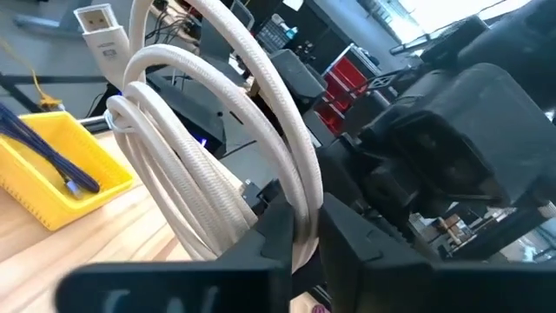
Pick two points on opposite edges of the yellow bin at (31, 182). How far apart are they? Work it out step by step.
True size ≈ 12.4 cm
Opposite edges: (22, 204), (91, 135)
Apparent size = √((91 - 22)² + (204 - 135)²) = 98 px
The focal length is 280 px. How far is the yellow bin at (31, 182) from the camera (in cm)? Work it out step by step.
Depth = focal length × true size / apparent size = 280 × 12.4 / 98 = 35.4 cm
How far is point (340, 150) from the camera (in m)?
0.155
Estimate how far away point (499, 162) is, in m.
0.114
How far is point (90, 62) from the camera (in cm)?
214.0
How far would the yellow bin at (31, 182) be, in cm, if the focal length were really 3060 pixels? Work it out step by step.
Depth = focal length × true size / apparent size = 3060 × 12.4 / 98 = 387.2 cm
